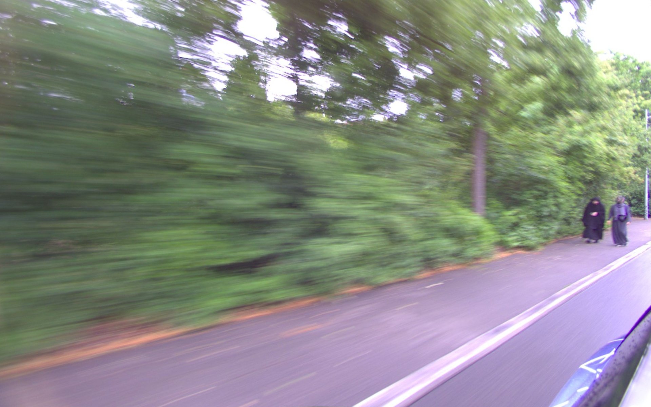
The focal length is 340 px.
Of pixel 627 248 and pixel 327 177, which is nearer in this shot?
pixel 327 177

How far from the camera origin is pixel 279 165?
3.94m

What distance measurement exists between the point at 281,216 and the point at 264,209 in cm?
23

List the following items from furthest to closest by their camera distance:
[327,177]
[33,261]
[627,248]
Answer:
[627,248], [327,177], [33,261]

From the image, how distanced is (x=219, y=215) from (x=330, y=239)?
1.48m

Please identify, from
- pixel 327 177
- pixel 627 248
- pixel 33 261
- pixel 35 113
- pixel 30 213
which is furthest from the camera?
pixel 627 248

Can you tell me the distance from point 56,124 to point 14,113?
27 centimetres

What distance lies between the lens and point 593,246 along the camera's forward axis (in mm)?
10061

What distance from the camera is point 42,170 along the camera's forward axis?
256cm

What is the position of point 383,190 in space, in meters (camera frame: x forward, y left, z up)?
(4.63, -0.85, 0.12)

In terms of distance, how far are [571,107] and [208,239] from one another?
9.63m

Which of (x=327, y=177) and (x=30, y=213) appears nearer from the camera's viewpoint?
(x=30, y=213)

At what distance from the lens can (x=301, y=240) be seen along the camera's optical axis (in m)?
4.44

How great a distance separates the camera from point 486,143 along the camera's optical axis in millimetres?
9644

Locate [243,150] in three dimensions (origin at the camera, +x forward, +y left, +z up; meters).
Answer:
(3.67, 0.85, 0.52)

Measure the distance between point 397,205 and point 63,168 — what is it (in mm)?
4323

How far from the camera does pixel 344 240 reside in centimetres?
489

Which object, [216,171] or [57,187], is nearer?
[57,187]

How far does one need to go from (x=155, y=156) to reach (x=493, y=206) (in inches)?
350

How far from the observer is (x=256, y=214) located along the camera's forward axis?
153 inches

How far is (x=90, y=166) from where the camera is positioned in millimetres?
2952

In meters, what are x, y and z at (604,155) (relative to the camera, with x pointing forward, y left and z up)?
(10.67, -8.96, 1.34)

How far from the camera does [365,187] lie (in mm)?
4773
